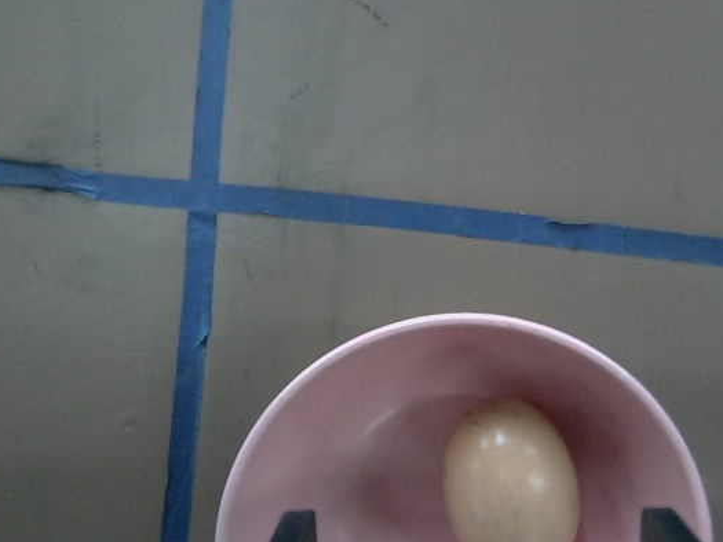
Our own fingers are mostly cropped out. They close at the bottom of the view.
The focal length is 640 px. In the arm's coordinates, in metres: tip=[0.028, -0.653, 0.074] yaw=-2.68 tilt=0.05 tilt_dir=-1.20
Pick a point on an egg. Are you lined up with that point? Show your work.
Egg: at (512, 490)
Where the gripper would land: (466, 487)
Offset right in the picture ≈ 0.013 m
Offset up in the picture ≈ 0.000 m
Picture right, in the arm's axes = (cos(yaw), sin(yaw)) = (cos(-2.68), sin(-2.68)) = (-0.895, -0.445)
Picture up, in the arm's axes = (-sin(yaw), cos(yaw)) = (0.445, -0.895)
Move = offset right × picture right + offset up × picture up = 0.013 × (-0.895, -0.445) + 0.000 × (0.445, -0.895) = (-0.012, -0.006) m
Goal = tip + move = (0.028, -0.653) + (-0.012, -0.006) = (0.016, -0.659) m
Distance to move = √((-0.012)² + (-0.006)²) = 0.013 m
Lined up (within 0.02 m)? 0.013 < 0.02, so yes
